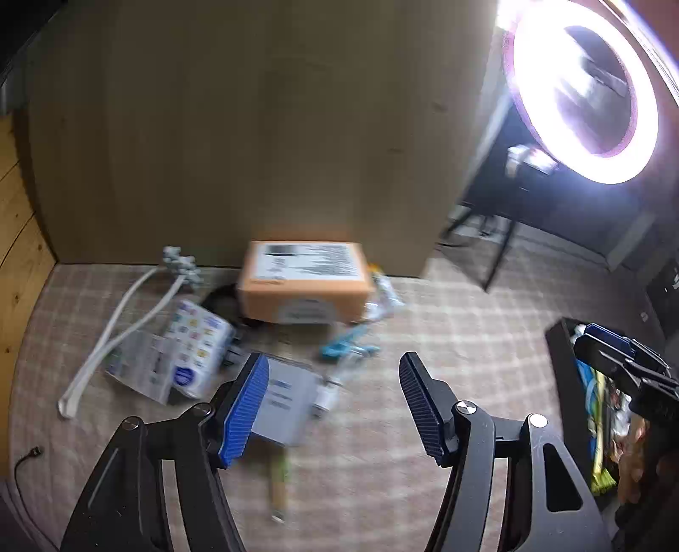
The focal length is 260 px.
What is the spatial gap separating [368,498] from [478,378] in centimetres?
18.1

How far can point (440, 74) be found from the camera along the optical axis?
0.558ft

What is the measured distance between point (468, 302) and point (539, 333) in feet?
0.50

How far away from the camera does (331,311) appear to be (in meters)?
0.23

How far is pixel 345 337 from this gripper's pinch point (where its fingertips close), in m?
0.13

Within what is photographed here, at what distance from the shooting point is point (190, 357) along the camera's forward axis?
19.1 cm

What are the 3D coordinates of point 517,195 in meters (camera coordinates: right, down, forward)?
(0.244, -0.119, 0.274)

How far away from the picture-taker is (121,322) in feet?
0.72

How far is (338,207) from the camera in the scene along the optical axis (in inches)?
10.31

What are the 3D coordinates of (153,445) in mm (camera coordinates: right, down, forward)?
(-58, 51, 56)

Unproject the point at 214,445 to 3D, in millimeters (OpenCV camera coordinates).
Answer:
(-35, 47, 60)

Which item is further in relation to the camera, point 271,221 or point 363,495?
point 271,221

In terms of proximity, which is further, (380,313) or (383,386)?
(380,313)

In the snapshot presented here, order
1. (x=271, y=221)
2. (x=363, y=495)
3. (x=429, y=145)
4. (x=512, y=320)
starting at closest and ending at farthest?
(x=363, y=495)
(x=429, y=145)
(x=271, y=221)
(x=512, y=320)

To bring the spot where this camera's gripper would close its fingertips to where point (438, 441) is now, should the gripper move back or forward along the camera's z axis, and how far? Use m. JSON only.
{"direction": "back", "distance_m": 0.065}

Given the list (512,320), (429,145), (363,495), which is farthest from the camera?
(512,320)

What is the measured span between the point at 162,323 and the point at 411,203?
0.948 ft

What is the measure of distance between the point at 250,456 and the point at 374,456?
0.11m

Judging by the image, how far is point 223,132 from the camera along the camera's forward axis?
0.20 m

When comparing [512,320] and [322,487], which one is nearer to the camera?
[322,487]

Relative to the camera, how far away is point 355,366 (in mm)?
247

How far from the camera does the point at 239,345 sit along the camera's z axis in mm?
235

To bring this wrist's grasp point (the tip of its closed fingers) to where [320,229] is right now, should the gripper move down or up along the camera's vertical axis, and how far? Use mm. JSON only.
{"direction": "up", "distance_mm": 95}

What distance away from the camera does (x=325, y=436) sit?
20.1 cm

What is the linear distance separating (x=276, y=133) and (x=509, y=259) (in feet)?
1.45

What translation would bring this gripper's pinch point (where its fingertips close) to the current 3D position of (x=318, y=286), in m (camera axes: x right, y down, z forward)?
(-0.014, -0.033, 0.087)

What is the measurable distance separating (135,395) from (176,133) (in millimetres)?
256
